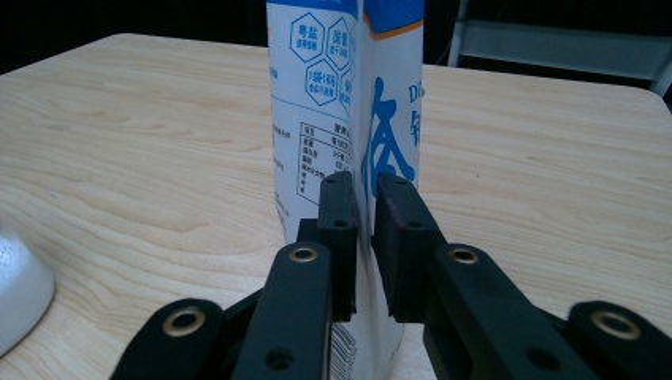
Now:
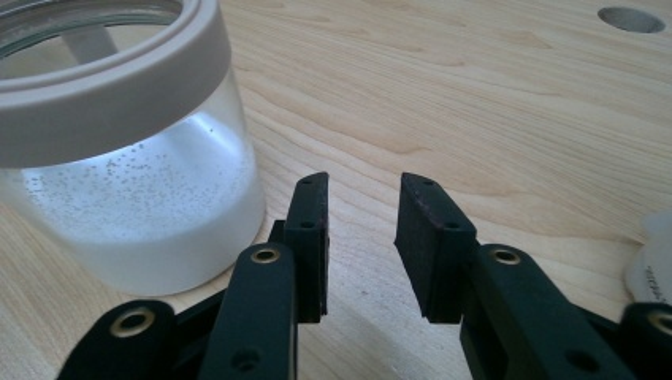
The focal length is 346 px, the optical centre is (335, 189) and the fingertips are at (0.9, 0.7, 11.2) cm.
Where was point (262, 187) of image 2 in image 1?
[55, 277]
